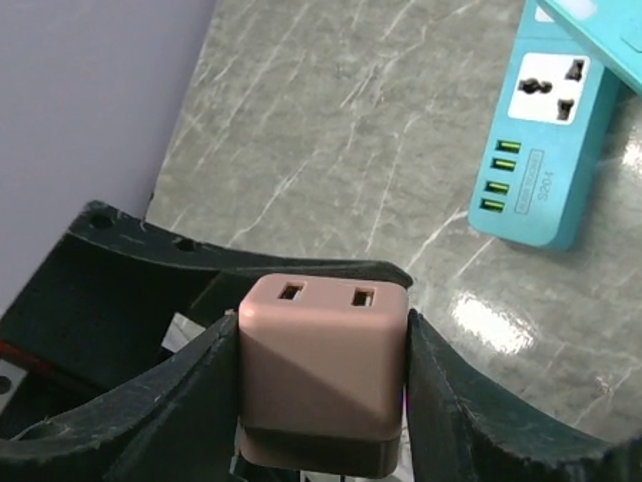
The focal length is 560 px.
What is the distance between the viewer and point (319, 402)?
0.429 feet

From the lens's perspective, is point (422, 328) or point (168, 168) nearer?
point (422, 328)

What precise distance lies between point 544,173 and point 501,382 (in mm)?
120

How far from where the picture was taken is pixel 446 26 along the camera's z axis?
1.196ft

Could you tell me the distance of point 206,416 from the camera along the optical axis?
107 mm

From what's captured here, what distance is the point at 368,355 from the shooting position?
0.13 m

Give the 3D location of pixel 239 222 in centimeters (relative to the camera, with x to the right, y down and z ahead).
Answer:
(-7.0, -1.6, 49.4)

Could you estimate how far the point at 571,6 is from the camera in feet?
0.80

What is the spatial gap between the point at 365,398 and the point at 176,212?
1.537ft

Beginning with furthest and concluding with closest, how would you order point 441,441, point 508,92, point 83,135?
point 83,135, point 508,92, point 441,441

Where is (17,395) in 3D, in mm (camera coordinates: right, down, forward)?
(-95, 49, 178)

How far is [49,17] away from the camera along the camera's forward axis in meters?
0.52

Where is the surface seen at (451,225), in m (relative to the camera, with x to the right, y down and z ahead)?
(0.081, -0.010, 0.346)

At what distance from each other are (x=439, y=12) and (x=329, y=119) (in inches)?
4.32

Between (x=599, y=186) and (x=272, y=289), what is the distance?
217 mm

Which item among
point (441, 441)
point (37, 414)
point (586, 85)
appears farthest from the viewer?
point (586, 85)

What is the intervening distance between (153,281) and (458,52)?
25.0cm

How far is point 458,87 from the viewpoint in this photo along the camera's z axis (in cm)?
35.3

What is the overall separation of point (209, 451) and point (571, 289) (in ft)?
0.78

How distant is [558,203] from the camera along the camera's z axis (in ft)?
0.88

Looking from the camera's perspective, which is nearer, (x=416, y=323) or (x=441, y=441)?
(x=441, y=441)

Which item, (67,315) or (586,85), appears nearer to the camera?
(67,315)

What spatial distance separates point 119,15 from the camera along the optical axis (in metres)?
0.55
